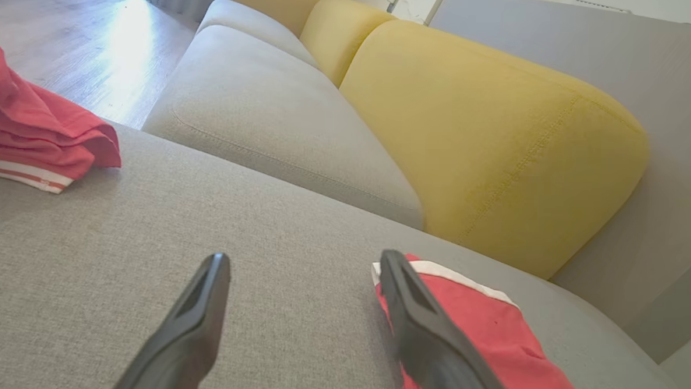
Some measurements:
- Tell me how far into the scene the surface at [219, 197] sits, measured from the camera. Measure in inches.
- About 14.1 inches.
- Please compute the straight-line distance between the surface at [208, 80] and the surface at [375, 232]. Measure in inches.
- About 19.8 inches.
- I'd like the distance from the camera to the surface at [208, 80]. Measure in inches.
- About 29.7 inches.
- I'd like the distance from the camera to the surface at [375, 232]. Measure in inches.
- About 18.4 inches.
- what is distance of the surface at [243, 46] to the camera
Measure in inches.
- About 47.5 inches.
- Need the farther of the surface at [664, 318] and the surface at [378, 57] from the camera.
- The surface at [378, 57].
